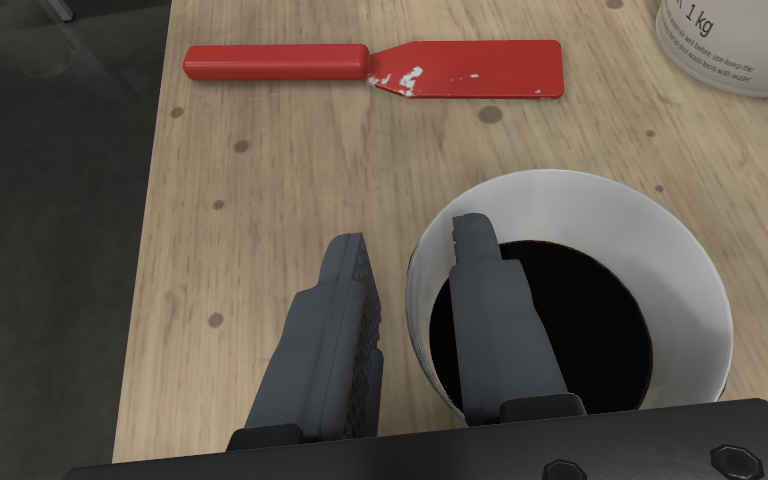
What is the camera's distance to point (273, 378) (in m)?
0.096

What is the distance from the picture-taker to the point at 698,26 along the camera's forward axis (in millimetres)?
291

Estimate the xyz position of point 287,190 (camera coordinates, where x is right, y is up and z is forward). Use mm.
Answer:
(-60, 31, 309)

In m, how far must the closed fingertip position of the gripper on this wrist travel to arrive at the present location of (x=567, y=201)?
0.070

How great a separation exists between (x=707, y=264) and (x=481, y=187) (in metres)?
0.073

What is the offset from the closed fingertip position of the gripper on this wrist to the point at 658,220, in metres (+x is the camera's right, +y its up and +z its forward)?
(0.082, 0.014, 0.013)

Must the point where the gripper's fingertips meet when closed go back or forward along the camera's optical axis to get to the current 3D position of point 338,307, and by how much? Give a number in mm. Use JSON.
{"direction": "back", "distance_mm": 38}

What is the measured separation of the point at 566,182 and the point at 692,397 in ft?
0.255

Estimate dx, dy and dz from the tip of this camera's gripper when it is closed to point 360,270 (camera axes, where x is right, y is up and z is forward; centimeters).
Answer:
(-1.6, -0.1, -1.8)

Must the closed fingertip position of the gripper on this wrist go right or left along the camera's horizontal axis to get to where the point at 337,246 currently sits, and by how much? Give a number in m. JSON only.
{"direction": "left", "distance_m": 0.023}

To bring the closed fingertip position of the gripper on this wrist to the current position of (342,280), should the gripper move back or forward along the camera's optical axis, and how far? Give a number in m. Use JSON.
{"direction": "back", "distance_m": 0.028}

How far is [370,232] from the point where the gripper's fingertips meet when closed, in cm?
13.8

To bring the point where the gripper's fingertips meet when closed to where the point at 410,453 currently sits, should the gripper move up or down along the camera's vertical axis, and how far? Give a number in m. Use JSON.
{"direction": "down", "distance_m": 0.020}

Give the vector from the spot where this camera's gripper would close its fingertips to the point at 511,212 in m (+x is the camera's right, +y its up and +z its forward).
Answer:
(0.040, 0.018, 0.040)

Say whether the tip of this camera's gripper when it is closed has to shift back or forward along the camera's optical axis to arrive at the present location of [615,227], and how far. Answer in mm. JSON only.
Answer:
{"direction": "forward", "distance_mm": 30}

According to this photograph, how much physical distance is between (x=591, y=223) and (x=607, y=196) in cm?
1.7

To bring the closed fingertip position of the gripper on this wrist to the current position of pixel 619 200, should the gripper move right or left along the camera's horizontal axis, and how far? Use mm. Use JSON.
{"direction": "right", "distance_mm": 72}

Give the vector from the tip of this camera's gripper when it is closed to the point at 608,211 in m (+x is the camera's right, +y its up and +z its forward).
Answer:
(0.071, 0.018, 0.027)

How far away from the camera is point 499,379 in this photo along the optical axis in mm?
83

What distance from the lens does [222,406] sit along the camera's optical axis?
25.3cm
